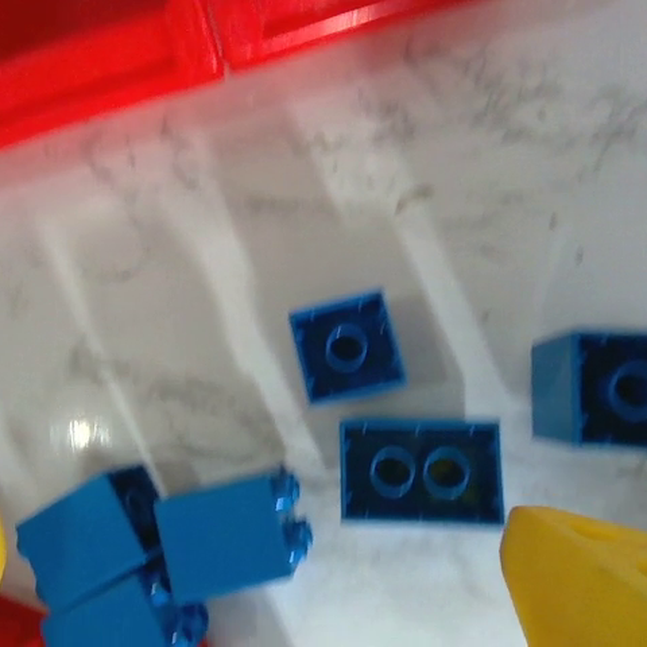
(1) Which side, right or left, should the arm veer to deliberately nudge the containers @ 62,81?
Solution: left
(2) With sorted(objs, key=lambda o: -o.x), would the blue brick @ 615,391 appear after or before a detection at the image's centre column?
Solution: before
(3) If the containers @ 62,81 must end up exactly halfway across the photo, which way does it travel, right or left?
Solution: right
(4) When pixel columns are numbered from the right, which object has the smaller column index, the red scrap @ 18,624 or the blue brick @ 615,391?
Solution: the blue brick
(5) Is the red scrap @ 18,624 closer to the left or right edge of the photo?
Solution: left
